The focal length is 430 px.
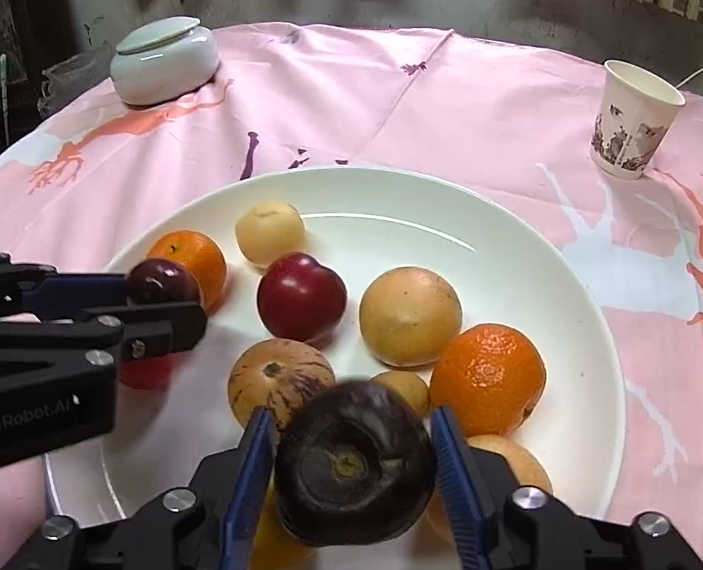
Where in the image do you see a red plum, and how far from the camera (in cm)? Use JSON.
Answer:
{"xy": [302, 297], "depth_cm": 18.3}

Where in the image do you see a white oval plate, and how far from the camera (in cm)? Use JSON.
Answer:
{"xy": [573, 299], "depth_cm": 18.3}

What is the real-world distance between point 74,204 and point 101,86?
324 millimetres

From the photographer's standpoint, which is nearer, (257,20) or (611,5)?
(611,5)

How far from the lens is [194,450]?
16.9 centimetres

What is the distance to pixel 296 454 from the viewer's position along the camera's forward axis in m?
0.103

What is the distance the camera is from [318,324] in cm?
18.5

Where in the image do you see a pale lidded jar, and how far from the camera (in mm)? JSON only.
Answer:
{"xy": [165, 60], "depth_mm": 409}

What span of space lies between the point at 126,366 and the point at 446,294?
14.5cm

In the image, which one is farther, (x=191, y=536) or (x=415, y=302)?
(x=415, y=302)

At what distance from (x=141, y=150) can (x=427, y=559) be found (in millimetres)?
391

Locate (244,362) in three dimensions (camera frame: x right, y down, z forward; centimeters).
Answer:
(-4.1, 2.9, 16.1)

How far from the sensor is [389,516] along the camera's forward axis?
95mm

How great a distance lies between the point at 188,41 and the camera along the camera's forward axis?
0.418 m

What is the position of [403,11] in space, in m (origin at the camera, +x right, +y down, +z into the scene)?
(0.124, -0.673, 0.905)

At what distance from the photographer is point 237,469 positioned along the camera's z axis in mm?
85

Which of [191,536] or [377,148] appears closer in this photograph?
[191,536]

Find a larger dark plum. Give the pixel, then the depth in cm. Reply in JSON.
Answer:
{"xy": [355, 471], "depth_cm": 9.9}

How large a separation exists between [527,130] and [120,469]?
1.262ft

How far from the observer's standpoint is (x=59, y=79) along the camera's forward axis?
813mm

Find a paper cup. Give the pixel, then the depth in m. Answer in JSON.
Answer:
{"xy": [637, 119], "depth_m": 0.256}

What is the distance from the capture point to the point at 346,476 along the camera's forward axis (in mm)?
99
